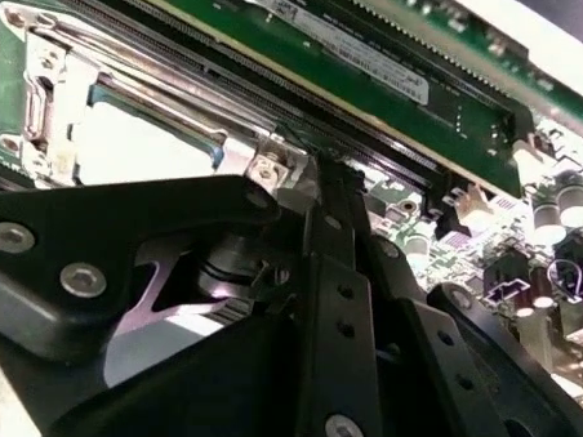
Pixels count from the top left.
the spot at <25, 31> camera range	5 inches.
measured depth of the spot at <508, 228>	6 inches.
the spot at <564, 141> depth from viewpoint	5 inches.
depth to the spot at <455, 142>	4 inches.
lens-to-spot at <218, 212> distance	4 inches.
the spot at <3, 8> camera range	5 inches.
